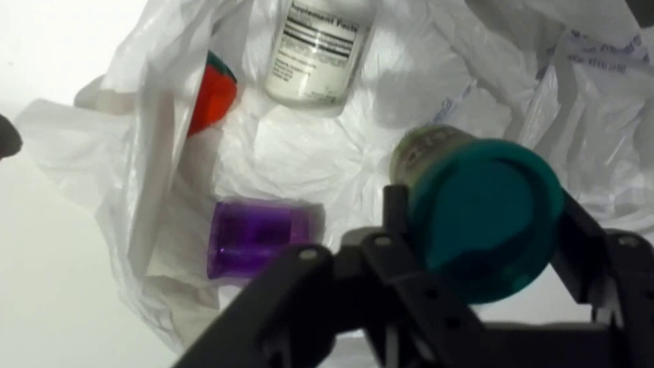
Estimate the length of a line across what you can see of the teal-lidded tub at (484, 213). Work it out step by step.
Physical size ≈ 4.7 cm
Edge pixels: (408, 202), (554, 239)
Apparent size = √((554 - 408)² + (239 - 202)²) = 151 px
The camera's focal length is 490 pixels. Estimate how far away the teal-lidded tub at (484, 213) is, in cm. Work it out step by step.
Depth = focal length × physical size / apparent size = 490 × 4.7 / 151 = 15.3 cm
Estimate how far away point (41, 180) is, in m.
0.290
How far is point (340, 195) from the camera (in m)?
0.321
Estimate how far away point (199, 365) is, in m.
0.084
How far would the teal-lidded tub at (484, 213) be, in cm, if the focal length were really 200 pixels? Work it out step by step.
Depth = focal length × physical size / apparent size = 200 × 4.7 / 151 = 6.2 cm
